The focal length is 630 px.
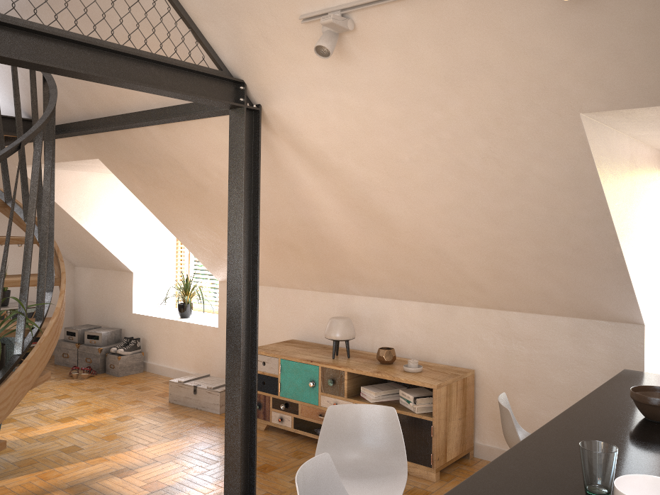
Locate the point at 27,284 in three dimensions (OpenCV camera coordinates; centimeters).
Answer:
(-151, 18, 314)

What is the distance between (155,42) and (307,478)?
8.71 feet

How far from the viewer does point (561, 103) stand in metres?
2.80

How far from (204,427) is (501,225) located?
2980 millimetres

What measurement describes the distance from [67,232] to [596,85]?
6.04 m

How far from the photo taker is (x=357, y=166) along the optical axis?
3.81 meters

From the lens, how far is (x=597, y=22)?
2.41m

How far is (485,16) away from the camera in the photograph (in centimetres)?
259

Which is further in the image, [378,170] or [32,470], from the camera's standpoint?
[32,470]

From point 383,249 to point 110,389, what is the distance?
3.43m

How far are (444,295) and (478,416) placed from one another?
0.90m

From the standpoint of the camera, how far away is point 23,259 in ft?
10.3

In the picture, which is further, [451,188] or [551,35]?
[451,188]

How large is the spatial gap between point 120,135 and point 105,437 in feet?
7.64

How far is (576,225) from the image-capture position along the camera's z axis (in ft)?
11.2

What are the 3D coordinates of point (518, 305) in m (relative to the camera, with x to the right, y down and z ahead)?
(1.29, 0.39, 4.33)

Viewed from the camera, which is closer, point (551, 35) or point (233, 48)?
point (551, 35)

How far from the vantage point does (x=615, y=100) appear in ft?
8.75

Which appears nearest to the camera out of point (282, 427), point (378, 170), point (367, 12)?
point (367, 12)

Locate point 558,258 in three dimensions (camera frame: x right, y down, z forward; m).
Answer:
(1.35, 0.06, 3.72)

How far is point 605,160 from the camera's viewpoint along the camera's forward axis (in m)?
3.15

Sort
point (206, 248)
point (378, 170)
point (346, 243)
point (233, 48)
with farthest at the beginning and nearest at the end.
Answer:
point (206, 248) → point (346, 243) → point (378, 170) → point (233, 48)

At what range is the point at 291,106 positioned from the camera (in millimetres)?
3604
